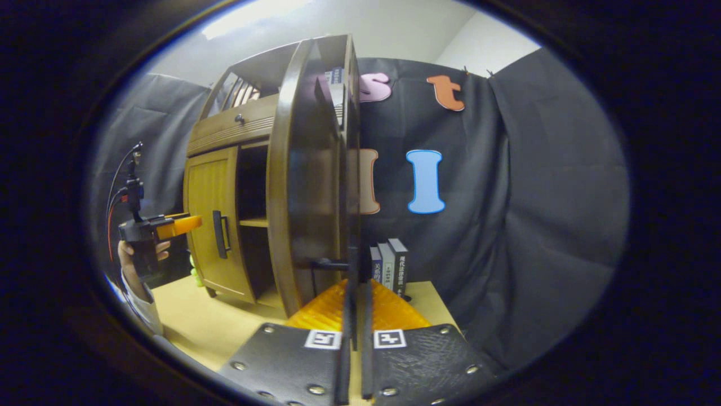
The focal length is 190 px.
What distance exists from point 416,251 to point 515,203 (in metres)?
0.640

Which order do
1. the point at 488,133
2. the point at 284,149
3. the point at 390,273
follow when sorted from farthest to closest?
the point at 488,133 → the point at 390,273 → the point at 284,149

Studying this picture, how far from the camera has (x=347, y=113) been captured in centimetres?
37.9

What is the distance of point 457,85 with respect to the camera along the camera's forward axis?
2.497ft

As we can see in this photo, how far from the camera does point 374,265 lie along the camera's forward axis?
54.4cm

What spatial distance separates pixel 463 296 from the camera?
83.8 cm

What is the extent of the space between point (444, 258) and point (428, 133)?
74.3 cm

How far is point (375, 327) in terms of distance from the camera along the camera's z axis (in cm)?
7.9

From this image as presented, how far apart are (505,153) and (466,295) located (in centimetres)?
97.2

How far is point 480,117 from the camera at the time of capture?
769mm

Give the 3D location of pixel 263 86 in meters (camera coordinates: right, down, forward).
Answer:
(-0.505, -0.706, 0.620)

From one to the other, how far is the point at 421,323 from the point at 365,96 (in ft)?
3.431

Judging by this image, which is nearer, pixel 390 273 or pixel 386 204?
pixel 390 273

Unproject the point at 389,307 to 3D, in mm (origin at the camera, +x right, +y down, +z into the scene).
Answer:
(19, 75, 103)

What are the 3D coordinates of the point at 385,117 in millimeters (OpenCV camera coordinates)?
(126, -526, 820)

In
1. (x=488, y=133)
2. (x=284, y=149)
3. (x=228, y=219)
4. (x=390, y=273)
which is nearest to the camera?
(x=284, y=149)

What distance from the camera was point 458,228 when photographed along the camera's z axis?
823 mm

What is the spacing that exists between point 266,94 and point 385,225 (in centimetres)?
99.6

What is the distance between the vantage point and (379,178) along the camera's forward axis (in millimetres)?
847

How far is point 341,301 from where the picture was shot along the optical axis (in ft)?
0.362

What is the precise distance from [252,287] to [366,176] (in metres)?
0.710

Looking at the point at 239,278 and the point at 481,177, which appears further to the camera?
the point at 481,177

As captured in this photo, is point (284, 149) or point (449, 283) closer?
point (284, 149)
